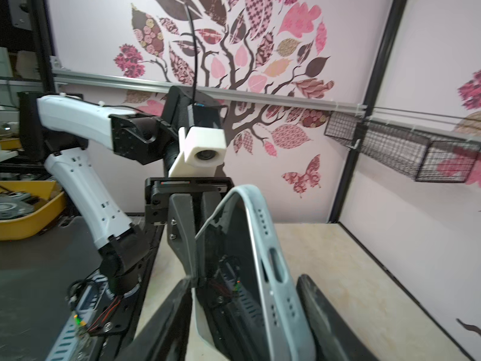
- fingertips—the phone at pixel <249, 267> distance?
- Looks like 1.4 centimeters.
